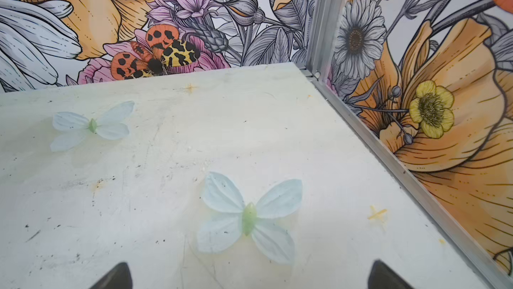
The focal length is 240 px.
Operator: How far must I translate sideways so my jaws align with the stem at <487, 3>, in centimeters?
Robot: Right: 23 centimeters
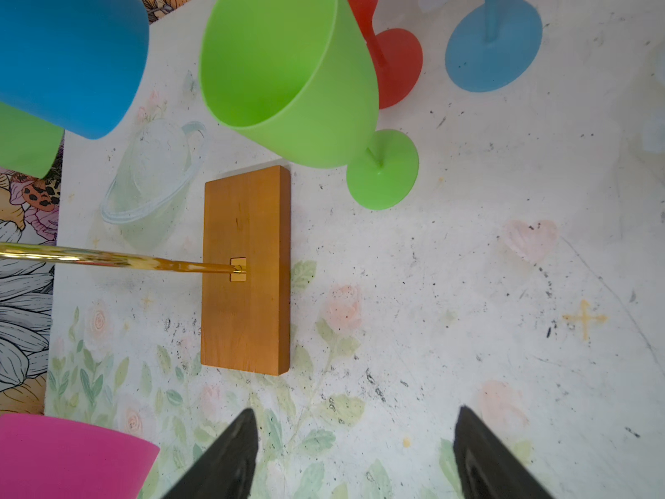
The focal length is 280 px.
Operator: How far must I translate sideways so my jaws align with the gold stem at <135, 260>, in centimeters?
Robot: Left: 16 centimeters
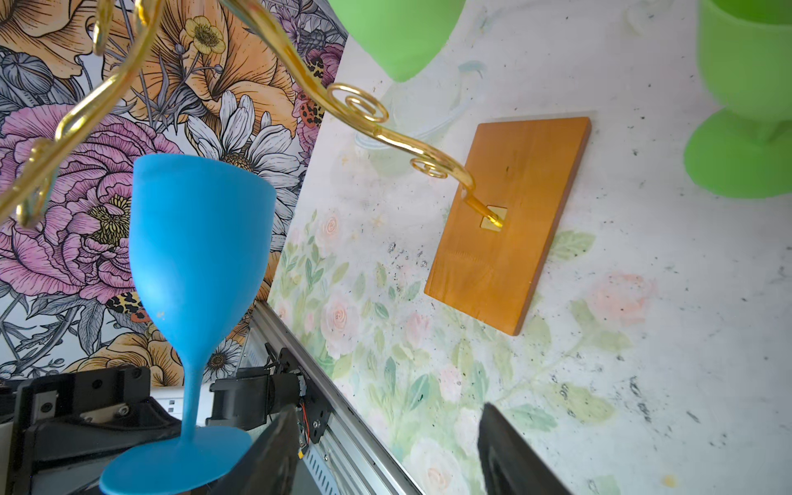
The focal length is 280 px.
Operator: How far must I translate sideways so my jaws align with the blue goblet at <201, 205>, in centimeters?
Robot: Left: 10 centimeters
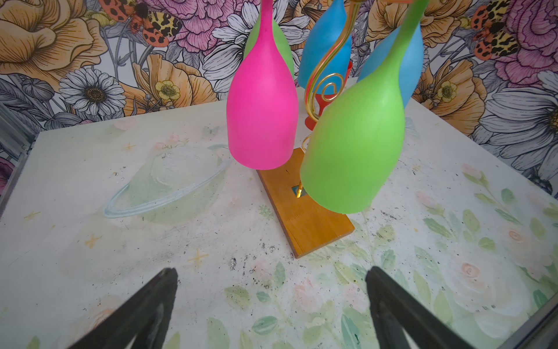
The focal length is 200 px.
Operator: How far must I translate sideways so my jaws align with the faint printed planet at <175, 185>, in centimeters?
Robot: Left: 20 centimeters
